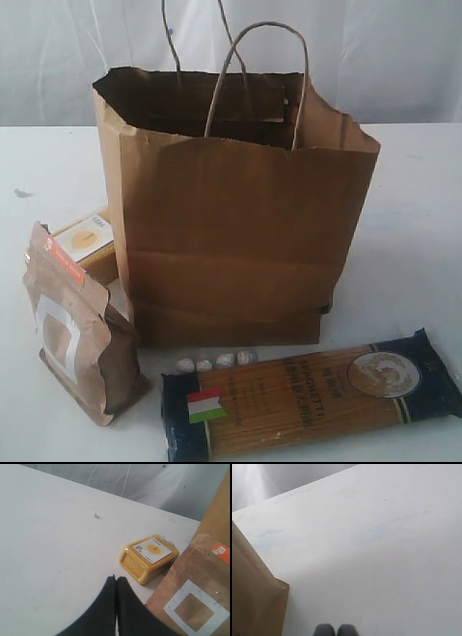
[request] How far is the spot at [317, 496] from me, looking through this camera? Write numbers in words.
[reply] twenty-seven inches
[request] checking depth order, the spot at [278, 534] or the spot at [443, 537] nearer the camera?
[reply] the spot at [443, 537]
[request] distance from camera to the spot at [239, 502]? Write numbers in words.
[reply] thirty-six inches
[request] What's the z-distance of the spot at [336, 584] from the camera? Write numbers in words.
[reply] seventeen inches
[request] Checking: how far is the spot at [258, 570] from my camera right now? Write numbers in words.
[reply] fifteen inches
[request] How far away from the viewer does the spot at [335, 588] sit? Write numbers in words.
[reply] seventeen inches
[request] How far is the spot at [317, 496] to the spot at [335, 588]? Write numbers in words.
[reply] twelve inches
